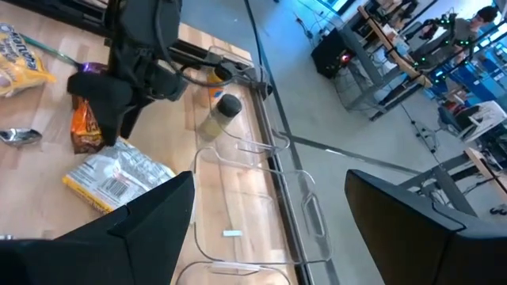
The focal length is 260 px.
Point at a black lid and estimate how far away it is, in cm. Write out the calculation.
Position in the image: (230, 107)
Opposite edges: (221, 98), (236, 113)
Apparent size = sqrt((236 - 221)**2 + (113 - 98)**2) = 21 px
Actual size ~ 4.0 cm
Distance from the camera = focal length * actual size / apparent size = 260 * 4.0 / 21 = 49.5 cm
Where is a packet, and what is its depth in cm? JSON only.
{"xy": [24, 74], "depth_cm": 36.9}
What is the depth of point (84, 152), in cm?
39.3
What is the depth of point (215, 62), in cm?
55.7
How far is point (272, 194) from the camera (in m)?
0.575
